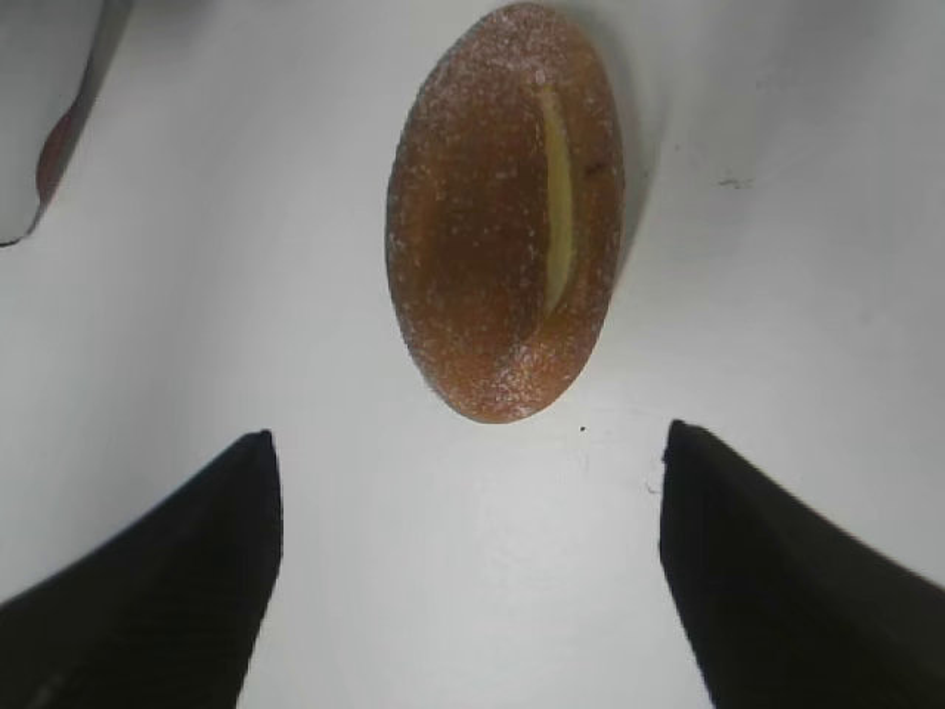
To line the hand up with the bread, how far left or right, and how far up or down?
Right: 1.0 cm / up: 2.8 cm.
Camera-to-bread range?
17.2 cm.
